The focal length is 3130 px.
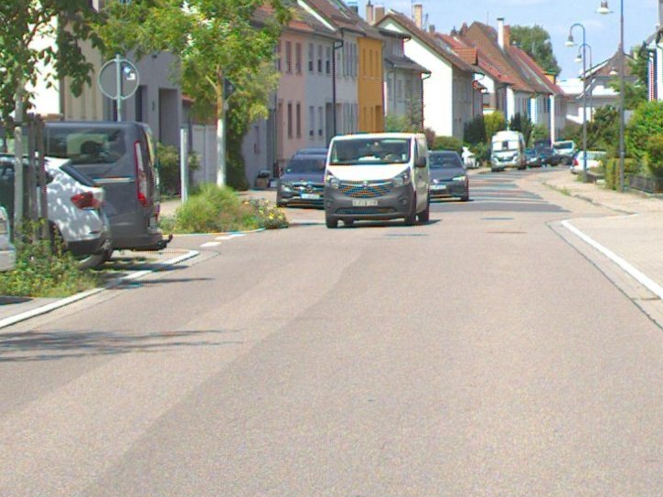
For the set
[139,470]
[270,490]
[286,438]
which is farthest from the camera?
[286,438]

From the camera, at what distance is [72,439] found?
17004mm

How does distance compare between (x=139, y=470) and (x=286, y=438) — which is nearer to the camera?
(x=139, y=470)

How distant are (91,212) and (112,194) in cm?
36

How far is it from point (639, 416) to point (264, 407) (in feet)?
7.47

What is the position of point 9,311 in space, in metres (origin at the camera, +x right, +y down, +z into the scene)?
(-3.15, 0.61, 30.91)

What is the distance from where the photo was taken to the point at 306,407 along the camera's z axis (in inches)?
734

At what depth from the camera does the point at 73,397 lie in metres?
19.7

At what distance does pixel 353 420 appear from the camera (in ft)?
58.3

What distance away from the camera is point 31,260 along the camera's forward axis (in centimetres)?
3265

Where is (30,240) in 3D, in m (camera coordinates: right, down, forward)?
(-3.12, -0.09, 32.81)

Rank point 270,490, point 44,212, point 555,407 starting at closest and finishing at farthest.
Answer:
point 270,490, point 555,407, point 44,212

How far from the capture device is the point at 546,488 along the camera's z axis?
14.3 m

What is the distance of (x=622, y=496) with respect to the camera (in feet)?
46.1

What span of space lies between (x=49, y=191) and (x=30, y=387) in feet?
51.7

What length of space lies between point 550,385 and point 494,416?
2352 mm

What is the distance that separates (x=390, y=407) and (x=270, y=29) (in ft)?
157

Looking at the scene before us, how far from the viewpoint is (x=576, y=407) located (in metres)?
18.7

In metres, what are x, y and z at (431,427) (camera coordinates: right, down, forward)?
(0.55, 0.99, 17.42)

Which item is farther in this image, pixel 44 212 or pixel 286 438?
pixel 44 212

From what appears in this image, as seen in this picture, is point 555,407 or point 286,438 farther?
point 555,407

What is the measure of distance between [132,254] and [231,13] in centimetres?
2188

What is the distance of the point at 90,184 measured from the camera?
129 ft
